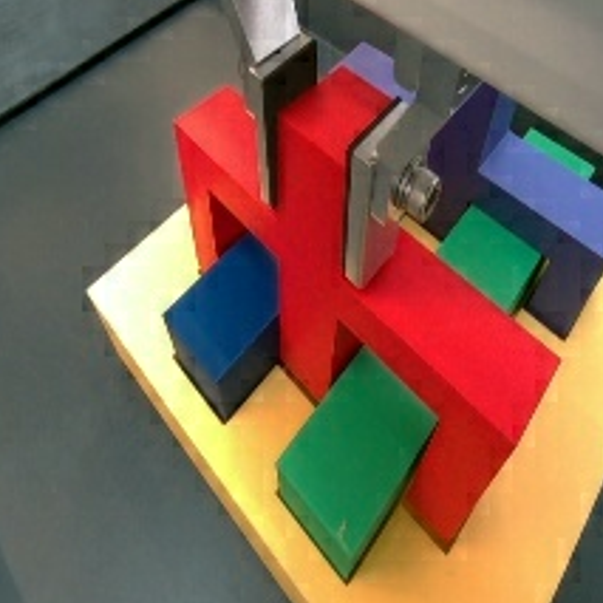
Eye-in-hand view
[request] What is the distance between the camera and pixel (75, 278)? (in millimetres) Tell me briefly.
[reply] Looking through the camera, pixel (75, 278) is about 306 millimeters away.
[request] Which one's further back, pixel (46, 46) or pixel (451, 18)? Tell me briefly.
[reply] For pixel (46, 46) versus pixel (451, 18), the deeper object is pixel (46, 46).
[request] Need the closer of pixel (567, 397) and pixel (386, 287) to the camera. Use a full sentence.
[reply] When pixel (567, 397) and pixel (386, 287) are compared by distance to the camera, the closer is pixel (386, 287).
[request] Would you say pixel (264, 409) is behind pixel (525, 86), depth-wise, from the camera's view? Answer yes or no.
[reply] yes
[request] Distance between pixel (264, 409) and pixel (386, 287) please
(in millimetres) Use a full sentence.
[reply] The real-world distance between pixel (264, 409) and pixel (386, 287) is approximately 85 millimeters.
